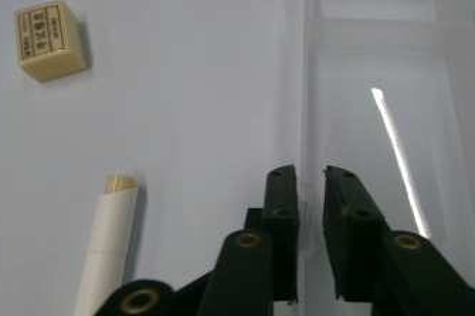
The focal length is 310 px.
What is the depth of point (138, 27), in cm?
15.4
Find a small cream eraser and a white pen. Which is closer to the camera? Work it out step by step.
Small cream eraser: at (48, 38), depth ≈ 13.5 cm
White pen: at (112, 221), depth ≈ 10.8 cm
Depths: 10.8 < 13.5
Closer: white pen
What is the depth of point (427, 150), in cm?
12.9
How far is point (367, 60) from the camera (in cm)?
14.6
